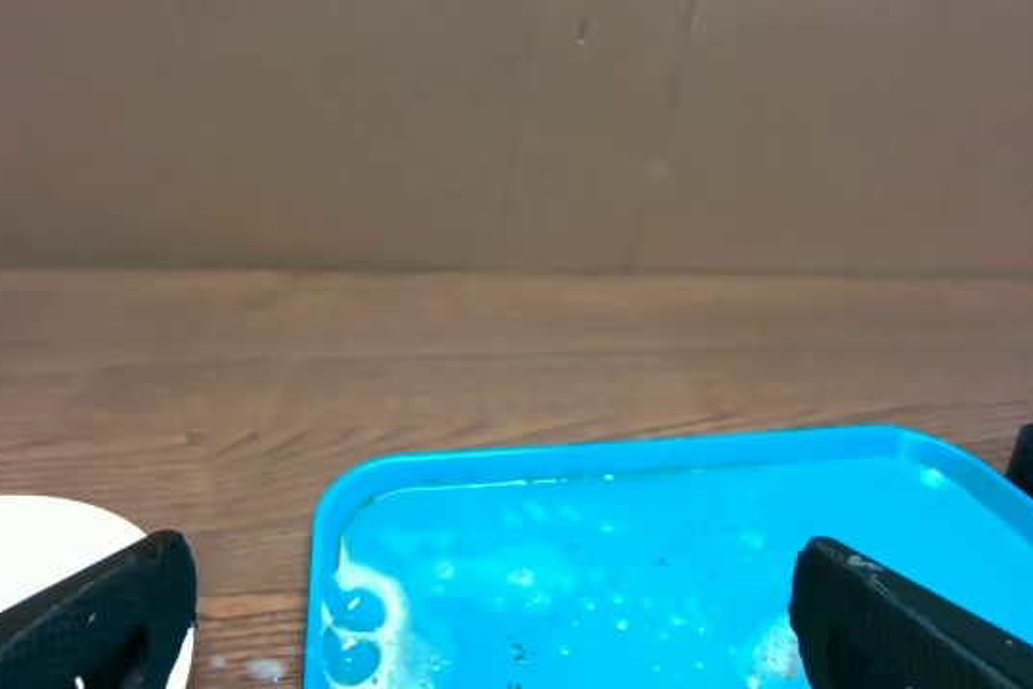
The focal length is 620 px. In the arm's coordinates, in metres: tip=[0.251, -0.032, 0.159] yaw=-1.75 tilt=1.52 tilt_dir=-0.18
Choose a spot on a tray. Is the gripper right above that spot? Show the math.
Tray: pixel (574, 565)
Spot straight below the gripper: below the image
Gap right in the image ≈ 0.058 m
Gap up in the image ≈ 0.151 m
Image right, in the arm's axes = (cos(yaw), sin(yaw)) = (cos(-1.75), sin(-1.75)) = (-0.178, -0.984)
Image up, in the arm's axes = (-sin(yaw), cos(yaw)) = (0.984, -0.178)
Move = gap right · image right + gap up · image up = 0.058 · (-0.178, -0.984) + 0.151 · (0.984, -0.178) = (0.138, -0.084) m
New position = tip + move = (0.251, -0.032) + (0.138, -0.084) = (0.389, -0.116) m
Length of the move = √(0.138² + (-0.084)²) = 0.162 m
Lined up (within 0.02 m)? 0.162 ≥ 0.02, so no
